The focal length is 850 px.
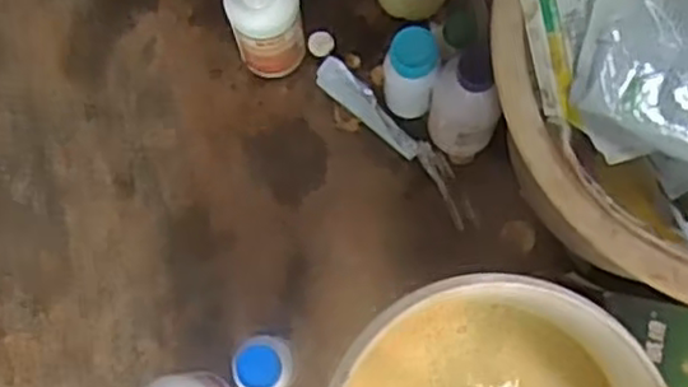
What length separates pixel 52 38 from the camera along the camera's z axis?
1.160m

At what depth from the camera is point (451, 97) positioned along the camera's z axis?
985 millimetres

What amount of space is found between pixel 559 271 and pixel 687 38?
17.04 inches

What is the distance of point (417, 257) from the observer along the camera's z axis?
111.2 cm

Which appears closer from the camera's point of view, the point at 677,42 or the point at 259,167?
the point at 677,42

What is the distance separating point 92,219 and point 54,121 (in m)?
0.150

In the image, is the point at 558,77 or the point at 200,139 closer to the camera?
the point at 558,77

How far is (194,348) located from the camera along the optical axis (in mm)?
1090

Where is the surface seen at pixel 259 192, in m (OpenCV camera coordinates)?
(-0.112, -0.001, 1.117)

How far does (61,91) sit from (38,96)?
34 mm

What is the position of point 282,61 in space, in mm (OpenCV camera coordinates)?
(-82, -175, 1120)

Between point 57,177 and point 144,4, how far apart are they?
0.270 m

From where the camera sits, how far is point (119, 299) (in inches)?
43.24

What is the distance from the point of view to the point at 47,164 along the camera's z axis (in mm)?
1129

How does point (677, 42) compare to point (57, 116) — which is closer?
point (677, 42)

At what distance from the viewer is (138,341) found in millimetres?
1093

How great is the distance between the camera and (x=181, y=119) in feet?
3.737

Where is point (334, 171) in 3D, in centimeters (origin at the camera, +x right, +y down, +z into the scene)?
(-1.3, -3.0, 112.3)

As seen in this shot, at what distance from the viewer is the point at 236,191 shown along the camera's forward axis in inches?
44.18

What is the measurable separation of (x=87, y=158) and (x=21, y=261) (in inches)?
6.35

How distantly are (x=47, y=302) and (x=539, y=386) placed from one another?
62.9 cm
